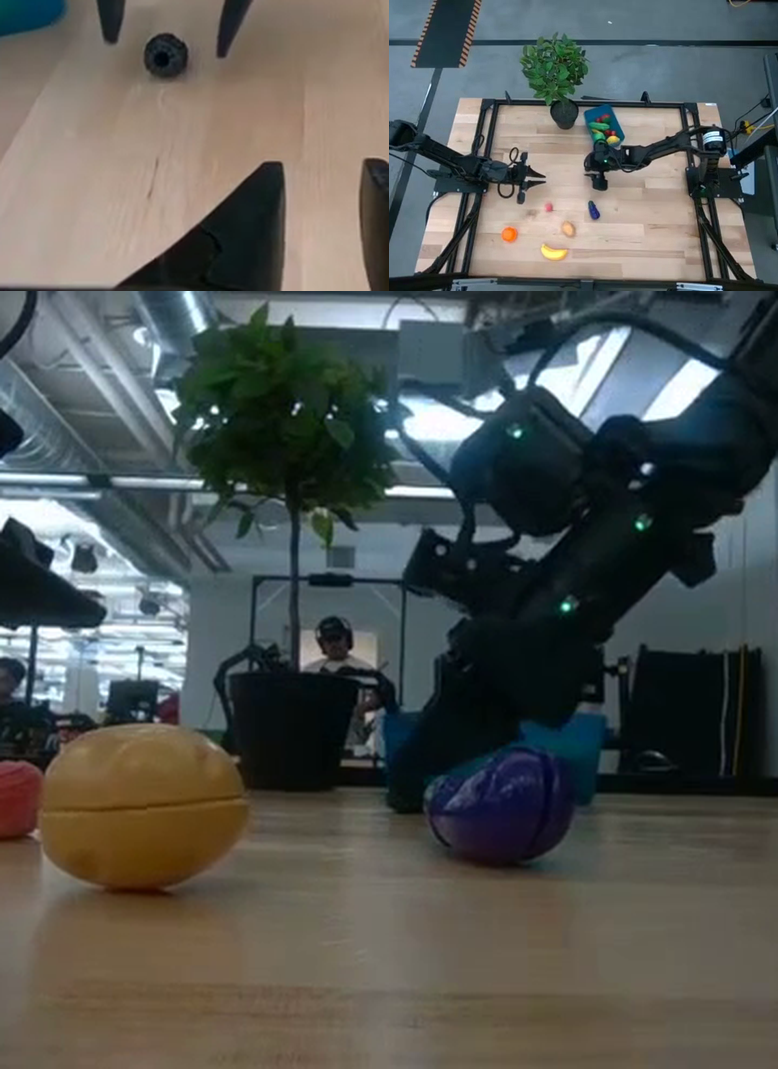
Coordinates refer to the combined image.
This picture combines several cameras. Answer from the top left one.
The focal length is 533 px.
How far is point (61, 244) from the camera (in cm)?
21.0
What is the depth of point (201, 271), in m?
0.062
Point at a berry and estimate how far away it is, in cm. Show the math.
Pixel: (164, 55)
Edge pixels: (165, 33), (165, 78)
Span in the image = 78 - 33 = 45 px
Actual span ~ 2.3 cm
Depth = focal length * actual span / span in the image = 533 * 2.3 / 45 = 27.2 cm
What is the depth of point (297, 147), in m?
0.246
